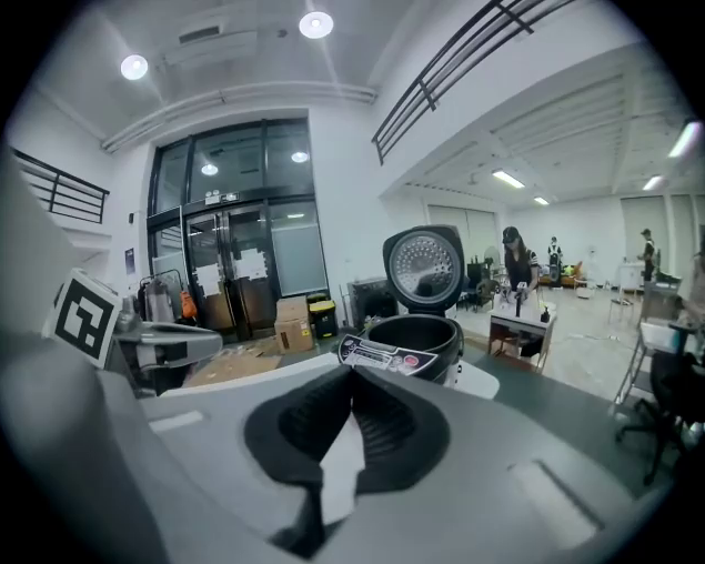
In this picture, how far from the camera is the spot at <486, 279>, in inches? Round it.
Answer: Roughly 135 inches
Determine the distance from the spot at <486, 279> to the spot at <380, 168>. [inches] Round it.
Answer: Roughly 138 inches
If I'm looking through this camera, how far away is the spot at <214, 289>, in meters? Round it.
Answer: Roughly 2.54 meters
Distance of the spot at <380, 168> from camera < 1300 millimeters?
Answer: No
